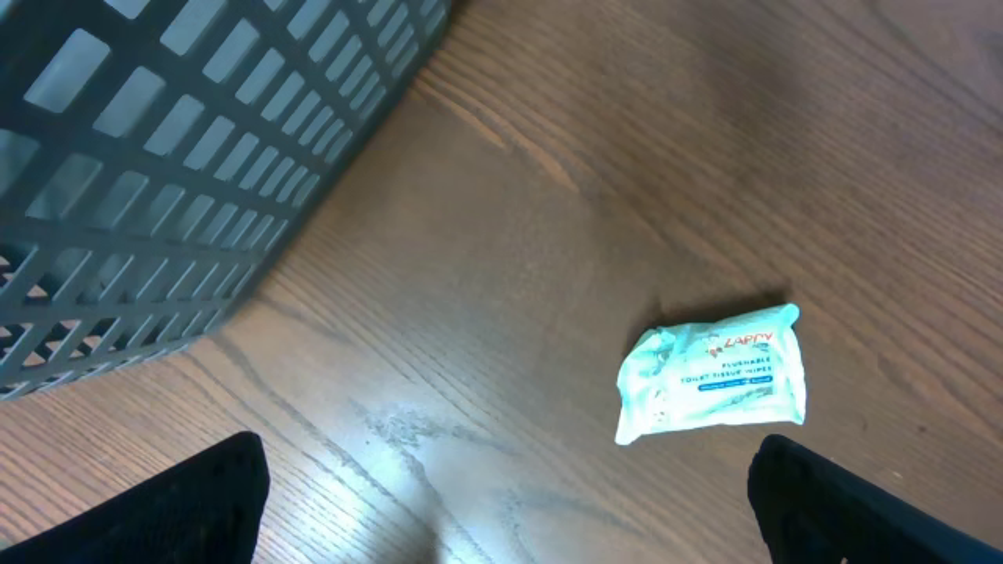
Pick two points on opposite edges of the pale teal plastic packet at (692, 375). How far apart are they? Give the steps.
True size ≈ 12.0 cm
Endpoints: (617, 384), (801, 363)
Apparent size = √((801 − 617)² + (384 − 363)²) = 185 px
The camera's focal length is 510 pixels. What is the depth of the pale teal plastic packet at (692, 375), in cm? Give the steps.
Depth = focal length × true size / apparent size = 510 × 12.0 / 185 = 33.1 cm
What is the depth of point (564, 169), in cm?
37.3
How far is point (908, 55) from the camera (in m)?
0.365
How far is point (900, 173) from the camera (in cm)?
36.2
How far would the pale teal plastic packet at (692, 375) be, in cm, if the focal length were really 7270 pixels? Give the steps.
Depth = focal length × true size / apparent size = 7270 × 12.0 / 185 = 471.6 cm
